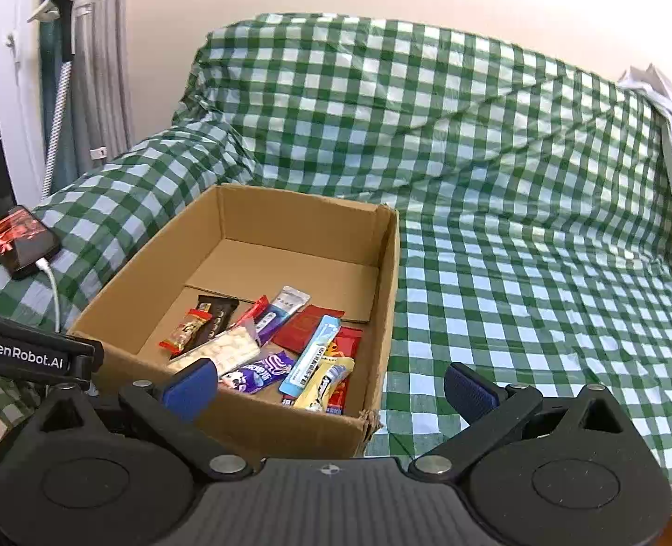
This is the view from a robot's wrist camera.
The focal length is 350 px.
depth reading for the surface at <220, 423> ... 25.6 centimetres
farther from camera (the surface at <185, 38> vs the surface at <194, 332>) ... the surface at <185, 38>
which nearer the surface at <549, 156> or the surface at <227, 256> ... the surface at <227, 256>
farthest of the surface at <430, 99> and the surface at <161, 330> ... the surface at <430, 99>
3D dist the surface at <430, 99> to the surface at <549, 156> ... 31.1 centimetres
